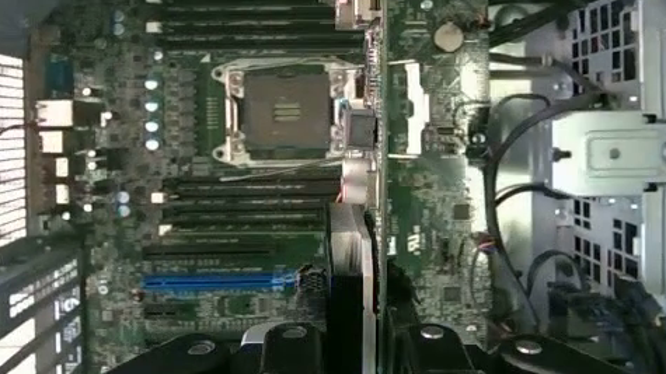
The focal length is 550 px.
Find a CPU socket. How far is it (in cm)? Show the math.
Position in the image: (282, 101)
Edges: (284, 59), (284, 165)
Span in the image = 165 − 59 = 106 px
Real span ≈ 7.4 cm
Distance = focal length × real span / span in the image = 550 × 7.4 / 106 = 38.4 cm
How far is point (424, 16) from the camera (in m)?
0.388
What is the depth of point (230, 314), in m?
0.385
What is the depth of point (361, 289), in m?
0.132
